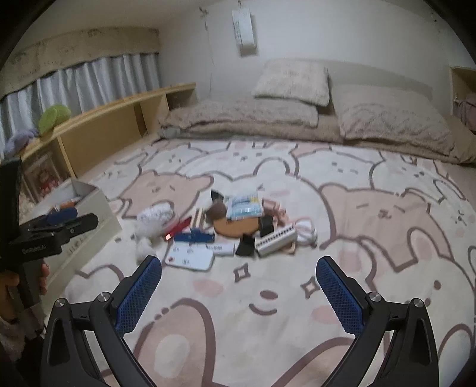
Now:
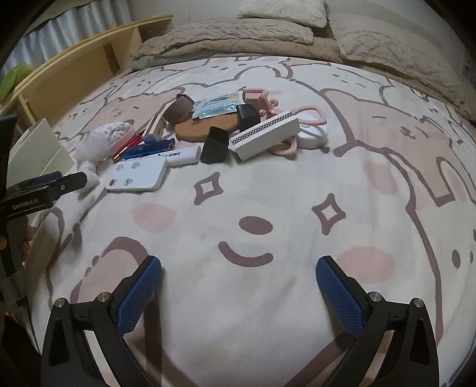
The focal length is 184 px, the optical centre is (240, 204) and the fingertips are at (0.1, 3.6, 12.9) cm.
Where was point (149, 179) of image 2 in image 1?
[202, 264]
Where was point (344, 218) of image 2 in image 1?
[318, 290]
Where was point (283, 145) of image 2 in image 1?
[287, 245]
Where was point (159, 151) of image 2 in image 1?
[205, 243]
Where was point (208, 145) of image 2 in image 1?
[241, 246]
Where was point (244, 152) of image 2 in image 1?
[263, 252]
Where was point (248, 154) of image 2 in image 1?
[266, 252]
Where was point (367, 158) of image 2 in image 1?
[342, 248]
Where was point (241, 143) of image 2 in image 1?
[261, 246]
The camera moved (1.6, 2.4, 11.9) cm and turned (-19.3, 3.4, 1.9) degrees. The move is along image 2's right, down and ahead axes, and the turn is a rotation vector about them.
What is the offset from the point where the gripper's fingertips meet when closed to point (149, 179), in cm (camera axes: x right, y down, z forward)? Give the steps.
Match in image 1: (202, 264)
Lens distortion: too large to triangulate
Depth by eye ≈ 16.2 cm
Right of the camera ≈ -8.8 cm
Down from the camera ≈ -2.5 cm
From the fingertips = (right, down, depth) − fingertips = (-8.8, -2.5, 16.2) − (0.1, 3.6, 12.9) = (-8.9, -6.1, 3.3) cm
Is that point where the fingertips would close? no
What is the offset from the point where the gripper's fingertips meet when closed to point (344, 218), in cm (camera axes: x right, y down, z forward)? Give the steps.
Match in image 1: (318, 290)
Lens distortion: too large to triangulate
Depth by eye ≈ 12.2 cm
Right of the camera ≈ 7.9 cm
Down from the camera ≈ 1.0 cm
From the fingertips = (right, down, depth) − fingertips = (7.9, 1.0, 12.2) − (0.1, 3.6, 12.9) = (7.8, -2.6, -0.7) cm
Is that point where the fingertips would close? no
